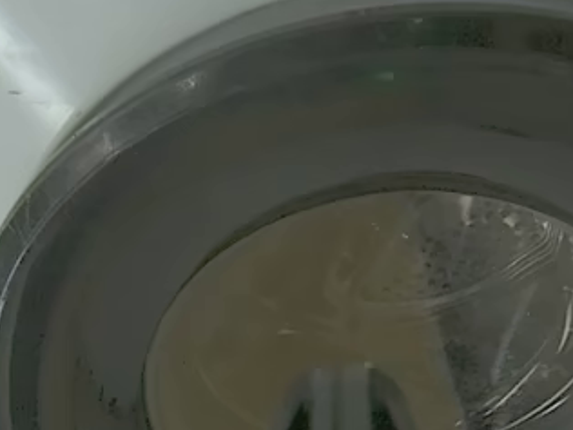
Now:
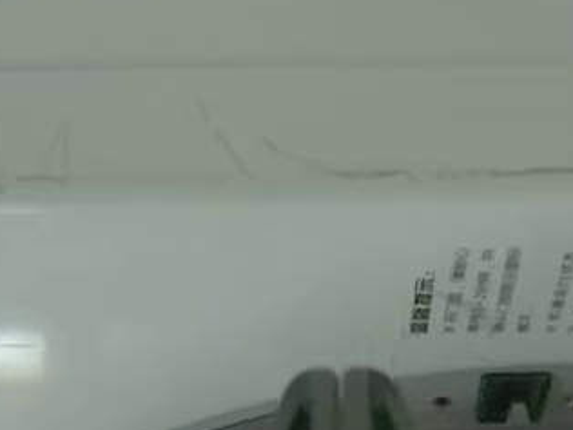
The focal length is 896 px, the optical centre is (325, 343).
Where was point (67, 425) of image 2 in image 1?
[110, 35]
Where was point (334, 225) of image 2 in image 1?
out of view
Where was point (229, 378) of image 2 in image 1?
out of view
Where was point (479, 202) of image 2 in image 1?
out of view
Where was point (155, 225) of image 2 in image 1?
out of view
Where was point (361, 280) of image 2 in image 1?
out of view
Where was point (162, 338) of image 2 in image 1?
out of view
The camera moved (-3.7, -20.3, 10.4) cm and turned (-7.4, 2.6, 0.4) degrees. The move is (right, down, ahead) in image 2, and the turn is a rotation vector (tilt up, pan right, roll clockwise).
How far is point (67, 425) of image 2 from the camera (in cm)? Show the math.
In image 1: (110, 35)
Lens distortion: small
Without the rotation = (110, 35) rotated by (7.4, -2.6, -0.4) degrees = (50, -104)
Disparity in y = -104 − 425 = -529 px
Pixels from centre = -104 − 343 = -447 px
Depth = (focal length × move down − pixels from centre × move ahead) ÷ disparity = (896 × (-20.3) − (-447) × 10.4) ÷ (-529) = (-18188.8 − (-4648.8)) ÷ (-529) = -13540 ÷ (-529) = 25.6 cm
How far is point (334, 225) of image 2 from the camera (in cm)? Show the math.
In image 1: out of view, so can't triangulate
Depth by eye ≈ 21.0 cm
